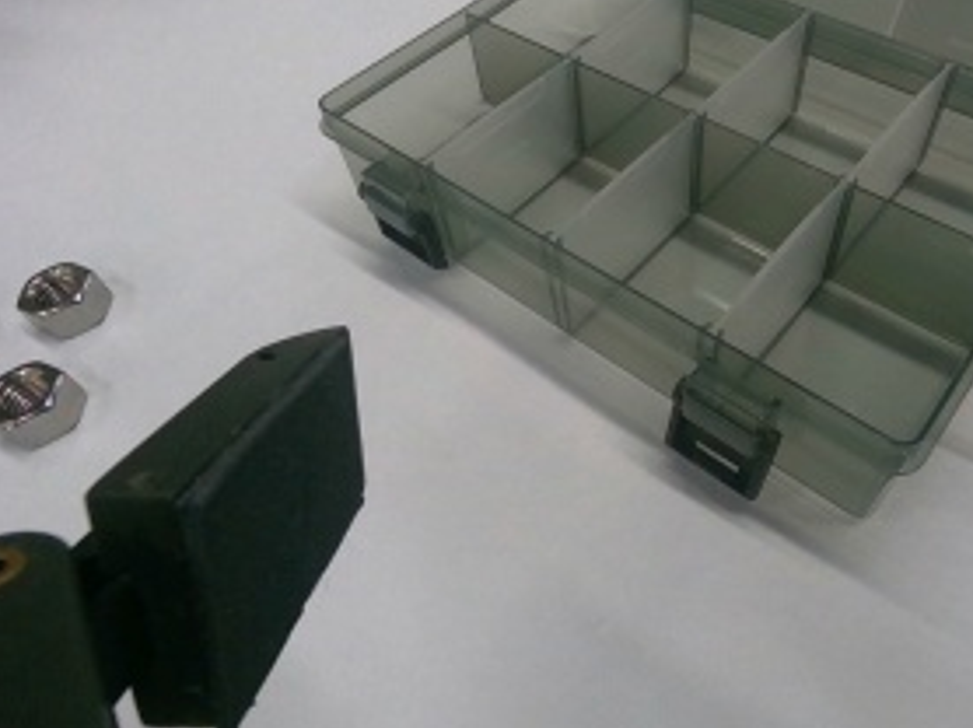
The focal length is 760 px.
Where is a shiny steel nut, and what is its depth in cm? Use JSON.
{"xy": [68, 295], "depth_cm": 23.0}
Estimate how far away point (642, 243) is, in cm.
23.1
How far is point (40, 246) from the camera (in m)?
0.26
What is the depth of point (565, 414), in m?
0.21
